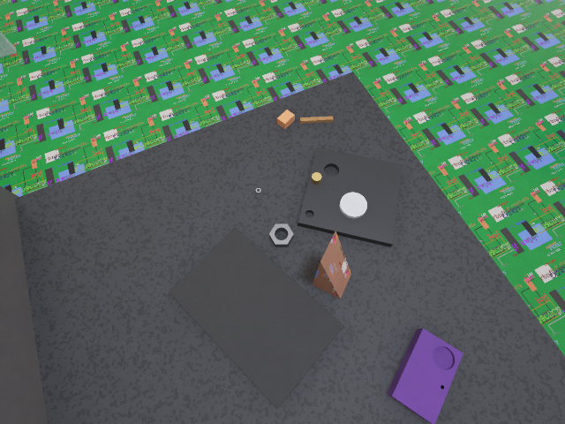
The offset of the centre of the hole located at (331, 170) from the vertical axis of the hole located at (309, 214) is 10.5 cm.
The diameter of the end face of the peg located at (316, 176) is 1.9 cm.
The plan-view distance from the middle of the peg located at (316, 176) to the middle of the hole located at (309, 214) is 7.3 cm.
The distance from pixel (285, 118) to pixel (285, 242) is 27.5 cm.
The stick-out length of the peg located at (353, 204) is 0.9 cm.
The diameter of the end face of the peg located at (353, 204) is 5.0 cm.
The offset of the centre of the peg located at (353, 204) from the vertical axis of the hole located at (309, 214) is 8.3 cm.
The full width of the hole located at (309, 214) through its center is 1.6 cm.
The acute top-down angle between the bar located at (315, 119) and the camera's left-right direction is 3 deg.
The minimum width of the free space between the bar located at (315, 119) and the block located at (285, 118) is 1.2 cm.
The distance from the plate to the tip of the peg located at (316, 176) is 1.5 cm.
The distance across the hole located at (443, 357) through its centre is 3.3 cm.
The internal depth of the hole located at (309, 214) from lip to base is 1.0 cm.
